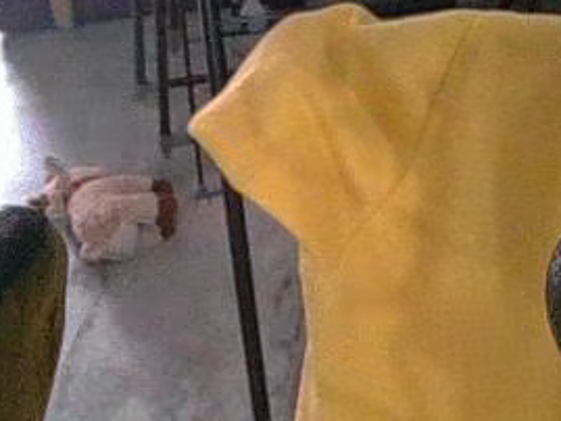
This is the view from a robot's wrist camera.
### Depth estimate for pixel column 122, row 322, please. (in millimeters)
1135 mm

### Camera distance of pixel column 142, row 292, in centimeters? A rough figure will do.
118 cm

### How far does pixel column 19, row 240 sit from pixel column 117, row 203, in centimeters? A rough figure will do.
114 cm

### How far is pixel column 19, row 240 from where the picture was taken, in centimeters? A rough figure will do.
9 cm

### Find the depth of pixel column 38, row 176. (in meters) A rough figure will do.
1.40 m

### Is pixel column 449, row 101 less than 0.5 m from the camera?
Yes

